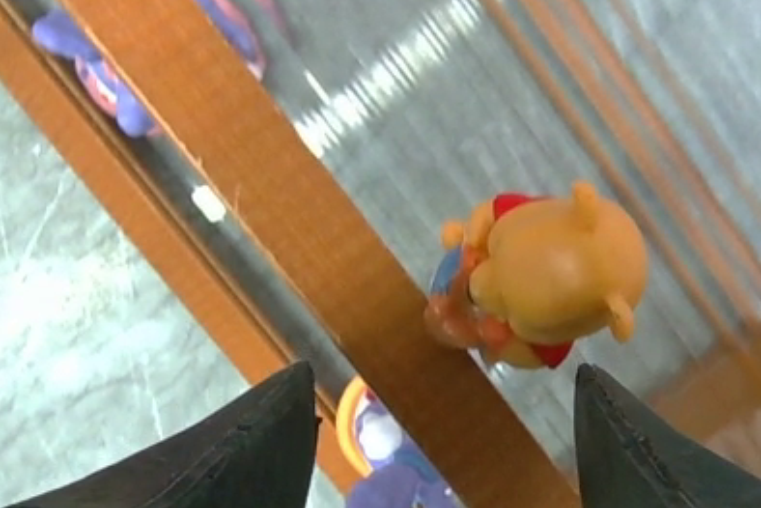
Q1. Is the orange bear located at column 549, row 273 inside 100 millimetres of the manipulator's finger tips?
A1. Yep

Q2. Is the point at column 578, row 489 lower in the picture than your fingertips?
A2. Yep

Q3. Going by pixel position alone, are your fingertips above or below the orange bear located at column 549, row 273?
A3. Below

